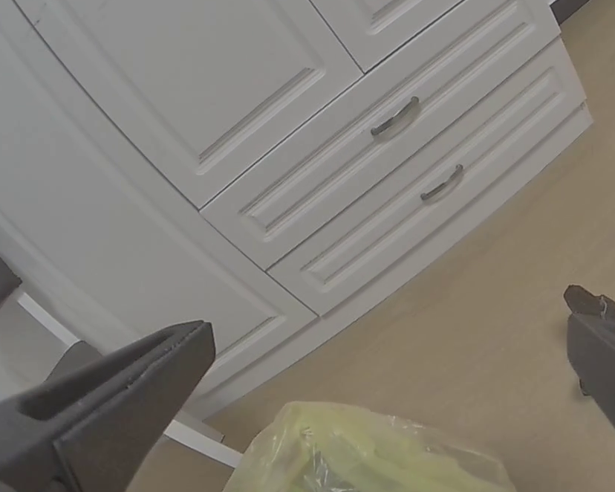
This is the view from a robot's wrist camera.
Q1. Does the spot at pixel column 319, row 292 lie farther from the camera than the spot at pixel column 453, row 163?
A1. Yes.

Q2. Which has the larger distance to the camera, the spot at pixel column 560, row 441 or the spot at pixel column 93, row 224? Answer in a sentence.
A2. My answer is the spot at pixel column 93, row 224.

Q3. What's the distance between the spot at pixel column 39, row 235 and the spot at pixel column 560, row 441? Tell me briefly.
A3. 96.3 cm or so.

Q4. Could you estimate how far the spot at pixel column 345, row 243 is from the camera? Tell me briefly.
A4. 80.2 cm, roughly.

